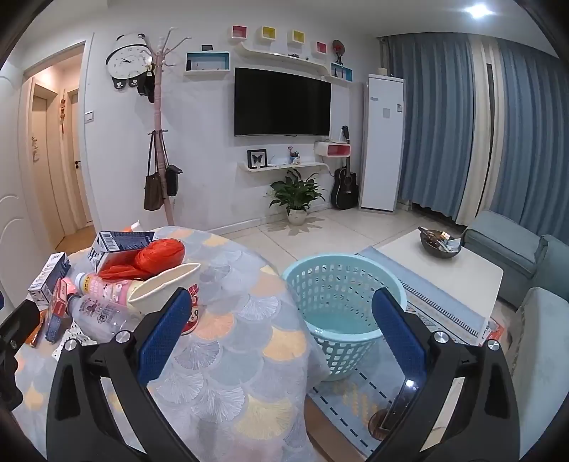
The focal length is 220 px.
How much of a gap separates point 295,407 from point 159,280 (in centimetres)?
19.4

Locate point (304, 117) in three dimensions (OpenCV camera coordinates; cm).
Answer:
(20.0, -111.4, 194.0)

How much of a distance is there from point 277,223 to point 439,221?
81.01 inches

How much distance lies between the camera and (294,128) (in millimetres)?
1935

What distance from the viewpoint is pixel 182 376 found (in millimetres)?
173

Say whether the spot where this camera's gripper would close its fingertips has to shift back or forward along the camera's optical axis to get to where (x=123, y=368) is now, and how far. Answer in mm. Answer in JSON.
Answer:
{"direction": "back", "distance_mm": 83}

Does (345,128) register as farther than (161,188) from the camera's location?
Yes

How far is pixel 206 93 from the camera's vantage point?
144.5cm

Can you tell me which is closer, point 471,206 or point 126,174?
point 126,174

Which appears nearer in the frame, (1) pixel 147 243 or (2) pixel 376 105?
(1) pixel 147 243

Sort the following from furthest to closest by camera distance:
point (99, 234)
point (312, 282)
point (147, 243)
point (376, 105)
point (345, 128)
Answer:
point (345, 128)
point (376, 105)
point (312, 282)
point (147, 243)
point (99, 234)

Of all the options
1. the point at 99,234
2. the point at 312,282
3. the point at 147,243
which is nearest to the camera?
the point at 99,234

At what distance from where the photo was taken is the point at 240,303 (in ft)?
0.91

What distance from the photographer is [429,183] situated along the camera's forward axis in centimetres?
217.5

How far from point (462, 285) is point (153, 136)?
196.3 cm

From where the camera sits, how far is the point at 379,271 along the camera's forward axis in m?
0.48

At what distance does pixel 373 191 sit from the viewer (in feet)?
8.10

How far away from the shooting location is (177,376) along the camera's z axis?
171mm

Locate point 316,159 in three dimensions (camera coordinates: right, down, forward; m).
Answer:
(0.356, -0.778, 2.301)

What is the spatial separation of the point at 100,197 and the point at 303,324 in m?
1.86

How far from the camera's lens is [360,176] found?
262.5 cm

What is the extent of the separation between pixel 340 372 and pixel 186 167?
1.74 m

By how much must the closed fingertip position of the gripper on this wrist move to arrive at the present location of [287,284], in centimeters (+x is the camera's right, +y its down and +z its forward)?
(0.3, 4.4, 19.2)

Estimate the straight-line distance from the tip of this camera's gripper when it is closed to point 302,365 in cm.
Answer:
13.2

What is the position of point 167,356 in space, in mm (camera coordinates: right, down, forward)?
(-51, 55, 75)

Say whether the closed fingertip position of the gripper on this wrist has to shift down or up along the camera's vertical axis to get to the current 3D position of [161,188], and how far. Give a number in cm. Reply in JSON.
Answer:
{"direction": "up", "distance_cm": 33.3}

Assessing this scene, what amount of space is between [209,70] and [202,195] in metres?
1.08
